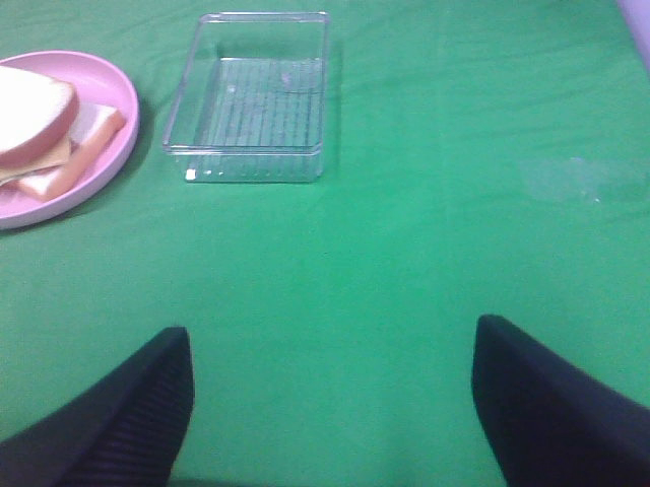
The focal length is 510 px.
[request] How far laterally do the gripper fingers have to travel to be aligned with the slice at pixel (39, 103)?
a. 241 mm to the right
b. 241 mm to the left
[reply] b.
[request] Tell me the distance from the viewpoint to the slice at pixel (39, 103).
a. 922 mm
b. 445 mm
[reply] b.
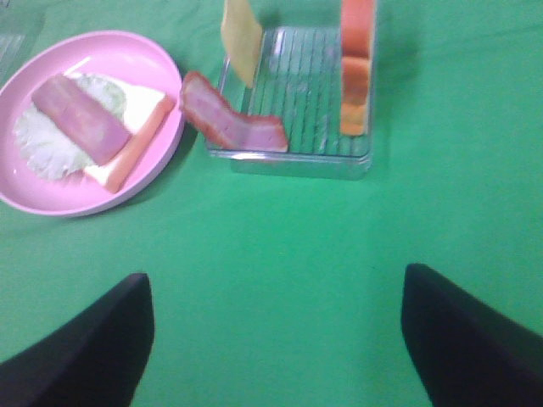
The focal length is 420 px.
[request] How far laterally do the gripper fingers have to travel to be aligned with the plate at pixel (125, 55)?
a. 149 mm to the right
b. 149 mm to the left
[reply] b.
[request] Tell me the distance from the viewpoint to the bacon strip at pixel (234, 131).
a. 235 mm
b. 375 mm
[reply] b.
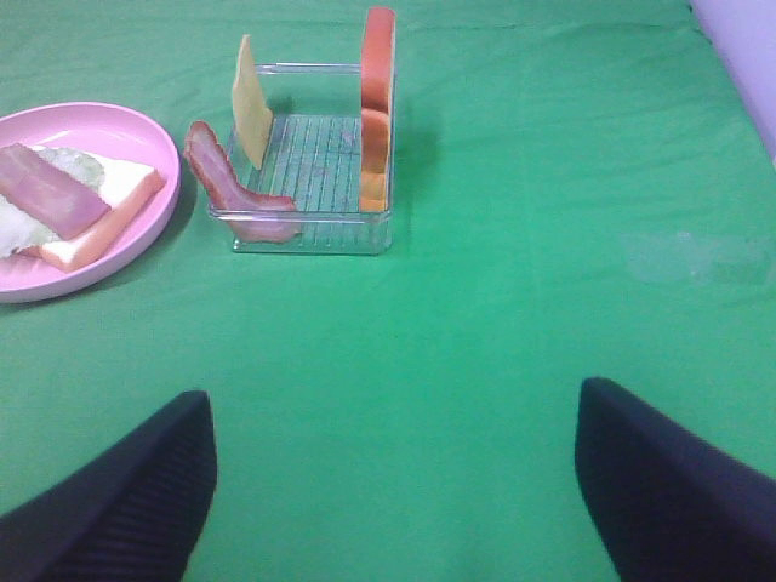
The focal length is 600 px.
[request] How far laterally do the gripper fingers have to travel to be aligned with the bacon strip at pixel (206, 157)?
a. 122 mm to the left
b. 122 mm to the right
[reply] a.
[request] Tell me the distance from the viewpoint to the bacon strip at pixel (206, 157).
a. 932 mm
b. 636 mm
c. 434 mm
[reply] c.
